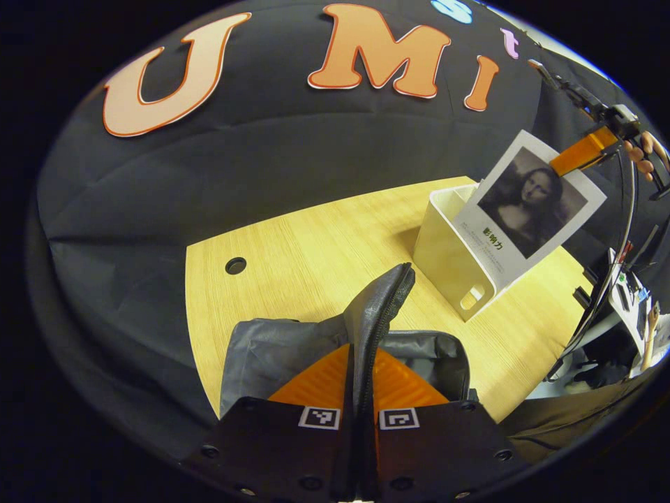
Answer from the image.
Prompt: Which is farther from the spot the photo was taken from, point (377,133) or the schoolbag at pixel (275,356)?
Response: point (377,133)

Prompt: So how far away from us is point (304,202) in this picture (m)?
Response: 0.627 meters

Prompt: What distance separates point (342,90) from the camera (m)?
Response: 0.367 meters

